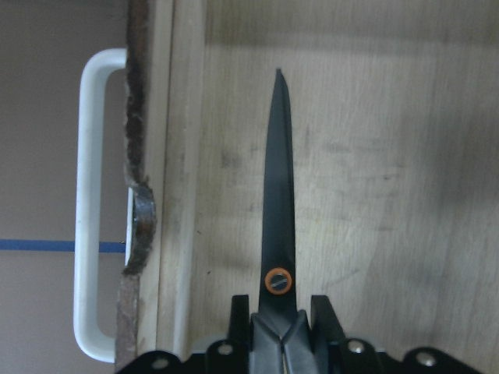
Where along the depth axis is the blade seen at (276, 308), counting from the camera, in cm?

14.7 cm

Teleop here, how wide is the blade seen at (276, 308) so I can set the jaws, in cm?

1.2 cm

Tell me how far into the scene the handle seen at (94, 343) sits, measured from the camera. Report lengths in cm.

19.9 cm

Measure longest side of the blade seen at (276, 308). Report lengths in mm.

99 mm

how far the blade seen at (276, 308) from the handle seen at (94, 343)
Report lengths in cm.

11.6 cm

